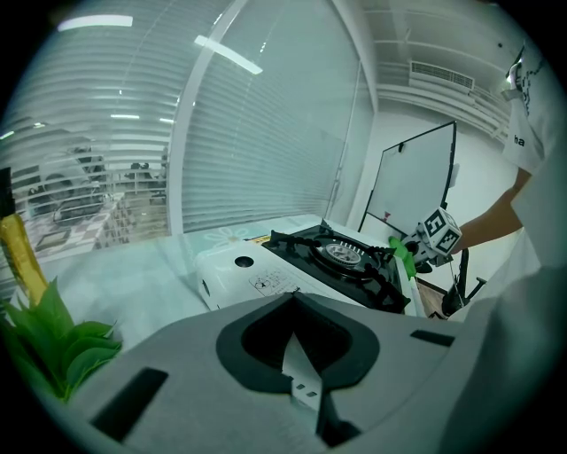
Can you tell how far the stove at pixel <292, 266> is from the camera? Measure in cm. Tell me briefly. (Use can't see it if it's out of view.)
Its depth is about 16.7 cm.

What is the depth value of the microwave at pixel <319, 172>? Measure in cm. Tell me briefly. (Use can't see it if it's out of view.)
can't see it

